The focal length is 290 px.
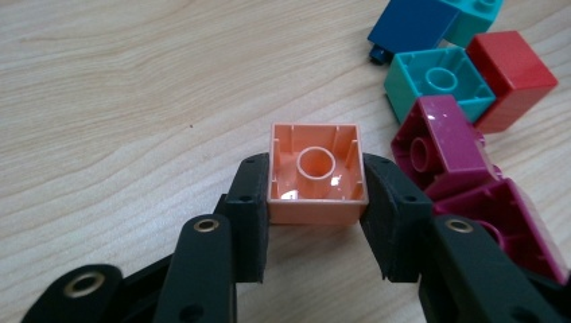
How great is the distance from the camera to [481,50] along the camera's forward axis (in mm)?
120

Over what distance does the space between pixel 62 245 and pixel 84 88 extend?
0.080 metres

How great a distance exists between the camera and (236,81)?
150 millimetres

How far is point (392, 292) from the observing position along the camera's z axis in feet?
0.338

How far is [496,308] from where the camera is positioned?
0.045m

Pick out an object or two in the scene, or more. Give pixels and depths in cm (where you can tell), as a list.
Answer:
- orange brick [317,172]
- dark blue brick [410,23]: 13.9 cm
- red brick [511,72]: 11.2 cm
- teal brick [441,80]: 12.8 cm

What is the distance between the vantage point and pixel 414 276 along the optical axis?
0.241 ft

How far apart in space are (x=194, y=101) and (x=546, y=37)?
0.664 ft

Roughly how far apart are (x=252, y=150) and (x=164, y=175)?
0.127 feet

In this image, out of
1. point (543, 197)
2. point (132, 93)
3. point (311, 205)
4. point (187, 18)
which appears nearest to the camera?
point (311, 205)

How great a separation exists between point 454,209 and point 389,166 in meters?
0.030

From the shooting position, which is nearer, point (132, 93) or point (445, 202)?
point (445, 202)

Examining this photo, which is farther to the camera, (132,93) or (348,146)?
(132,93)

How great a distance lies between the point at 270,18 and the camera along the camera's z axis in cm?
17.5

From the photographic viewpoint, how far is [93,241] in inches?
4.36

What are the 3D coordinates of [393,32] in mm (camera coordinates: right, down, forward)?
(53, -63, 142)

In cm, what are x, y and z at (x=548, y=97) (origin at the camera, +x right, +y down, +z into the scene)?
(13.3, -3.3, 14.7)

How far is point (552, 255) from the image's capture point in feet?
0.219
